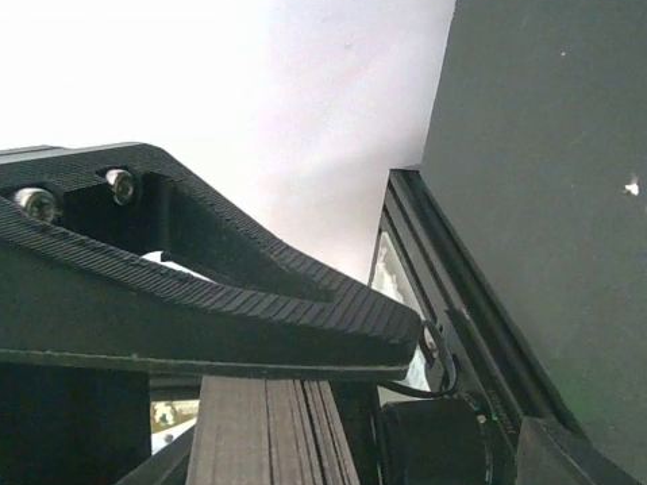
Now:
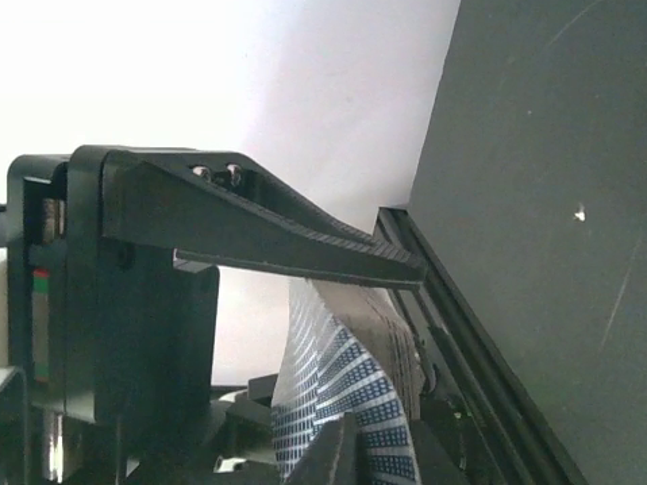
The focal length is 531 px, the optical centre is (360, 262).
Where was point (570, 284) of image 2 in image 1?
[619, 275]
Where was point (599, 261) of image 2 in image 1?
out of view
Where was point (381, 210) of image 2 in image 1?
[392, 172]
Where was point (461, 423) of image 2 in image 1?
[485, 429]
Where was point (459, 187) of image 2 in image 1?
[478, 147]
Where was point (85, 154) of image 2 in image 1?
moved
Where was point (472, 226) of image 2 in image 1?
[493, 195]
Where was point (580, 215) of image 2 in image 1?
[632, 188]
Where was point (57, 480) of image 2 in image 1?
out of view
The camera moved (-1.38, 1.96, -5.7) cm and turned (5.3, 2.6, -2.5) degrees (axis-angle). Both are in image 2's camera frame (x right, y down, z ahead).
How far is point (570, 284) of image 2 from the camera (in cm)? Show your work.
Match in image 1: (619, 275)
Lens distortion: small
Without the rotation = (619, 275) rotated by (-5.3, -2.6, 2.5) degrees = (590, 334)
Parallax in y = 334 - 284 = 50 px
Pixels from centre = 334 - 262 = 72 px
Depth = (focal length × move down - pixels from centre × move ahead) / parallax = (531 × 1.96 - 72 × (-5.7)) / 50 = (1040.76 - (-410.4)) / 50 = 1451.16 / 50 = 29.0 cm
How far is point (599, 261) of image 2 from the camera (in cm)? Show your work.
Match in image 1: out of view, so can't triangulate
Depth by eye ≈ 26.8 cm
